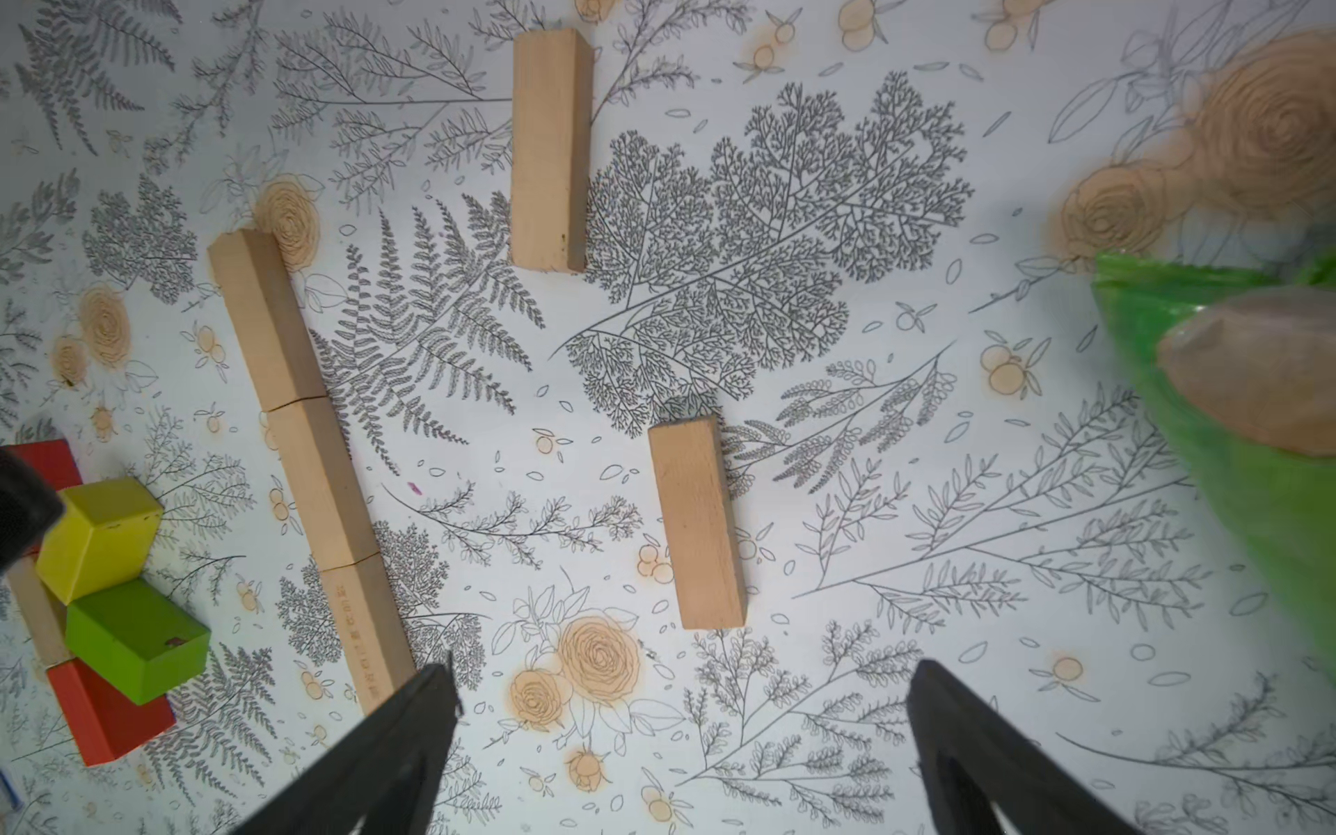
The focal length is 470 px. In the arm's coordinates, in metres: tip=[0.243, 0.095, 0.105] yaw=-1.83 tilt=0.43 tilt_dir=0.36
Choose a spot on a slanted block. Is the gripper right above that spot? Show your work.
Slanted block: pixel (132, 636)
Spot straight below the gripper: (736, 535)
Gap right in the picture ≈ -0.330 m
Gap up in the picture ≈ -0.081 m
Picture right, in the arm's axes = (cos(yaw), sin(yaw)) = (cos(-1.83), sin(-1.83)) = (-0.256, -0.967)
Picture up, in the arm's axes = (-sin(yaw), cos(yaw)) = (0.967, -0.256)
Move = gap right × picture right + gap up × picture up = -0.330 × (-0.256, -0.967) + (-0.081) × (0.967, -0.256) = (0.006, 0.340) m
New position = tip + move = (0.243, 0.095) + (0.006, 0.340) = (0.249, 0.435) m
Length of the move = √(0.006² + 0.340²) = 0.340 m
Lined up (within 0.02 m)? 0.340 ≥ 0.02, so no
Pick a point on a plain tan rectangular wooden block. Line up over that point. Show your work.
Plain tan rectangular wooden block: pixel (684, 444)
Spot straight below the gripper: (736, 535)
Gap right in the picture ≈ -0.020 m
Gap up in the picture ≈ 0.032 m
Picture right, in the arm's axes = (cos(yaw), sin(yaw)) = (cos(-1.83), sin(-1.83)) = (-0.256, -0.967)
Picture up, in the arm's axes = (-sin(yaw), cos(yaw)) = (0.967, -0.256)
Move = gap right × picture right + gap up × picture up = -0.020 × (-0.256, -0.967) + 0.032 × (0.967, -0.256) = (0.036, 0.011) m
New position = tip + move = (0.243, 0.095) + (0.036, 0.011) = (0.279, 0.106) m
Length of the move = √(0.036² + 0.011²) = 0.038 m
Lined up to begin with (within 0.02 m)? 0.038 ≥ 0.02, so no
